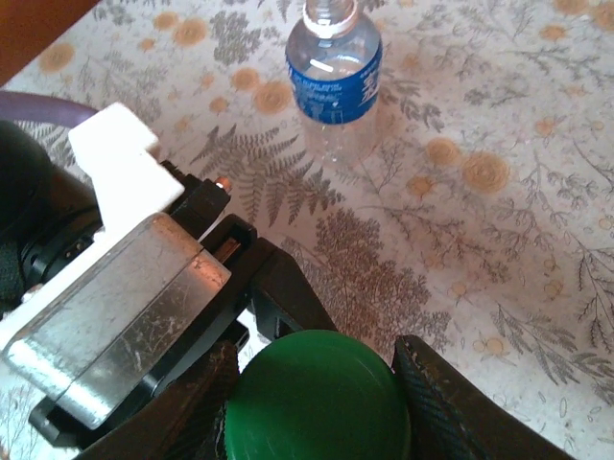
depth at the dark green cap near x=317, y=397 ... 79 millimeters.
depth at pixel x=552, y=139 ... 315 millimeters.
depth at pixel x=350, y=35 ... 222 millimeters.
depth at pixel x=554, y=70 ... 337 millimeters.
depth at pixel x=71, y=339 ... 69 millimeters.
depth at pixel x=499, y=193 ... 307 millimeters.
